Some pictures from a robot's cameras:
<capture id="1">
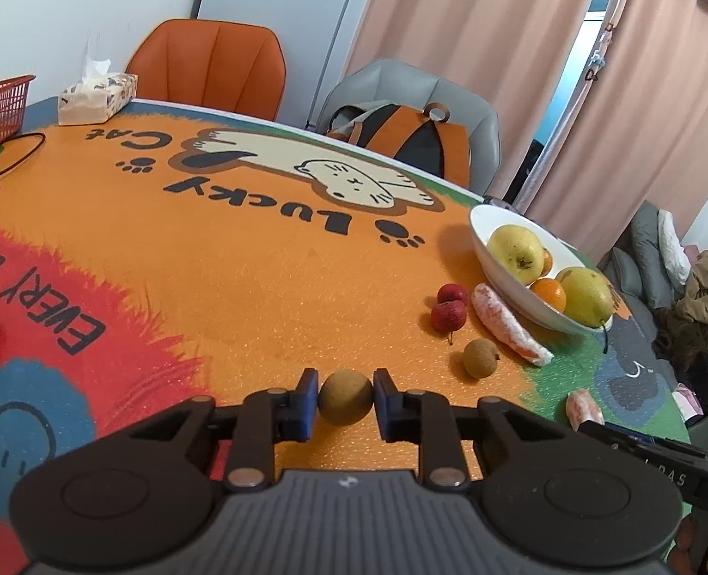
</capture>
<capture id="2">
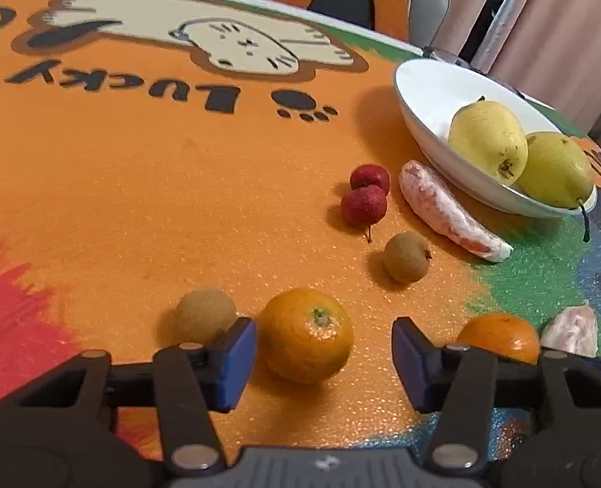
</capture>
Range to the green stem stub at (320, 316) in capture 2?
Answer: About 0.170 metres.
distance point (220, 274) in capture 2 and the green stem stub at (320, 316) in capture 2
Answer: About 0.064 metres.
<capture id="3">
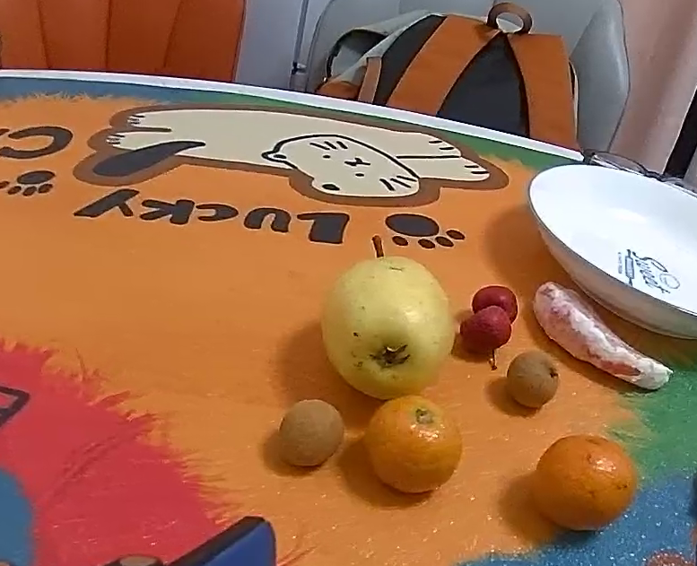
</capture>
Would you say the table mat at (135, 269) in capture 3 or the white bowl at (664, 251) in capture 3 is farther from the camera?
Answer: The white bowl.
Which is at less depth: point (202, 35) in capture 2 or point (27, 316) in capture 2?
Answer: Point (27, 316) in capture 2.
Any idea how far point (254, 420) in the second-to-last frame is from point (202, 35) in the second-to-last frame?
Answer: About 0.346 metres.
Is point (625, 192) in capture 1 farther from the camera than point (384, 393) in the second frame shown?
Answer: Yes.
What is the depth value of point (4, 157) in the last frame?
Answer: About 0.477 metres.
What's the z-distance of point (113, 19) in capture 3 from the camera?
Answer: About 1.058 metres.
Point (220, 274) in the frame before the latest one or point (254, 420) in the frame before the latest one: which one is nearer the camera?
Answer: Point (254, 420) in the frame before the latest one.
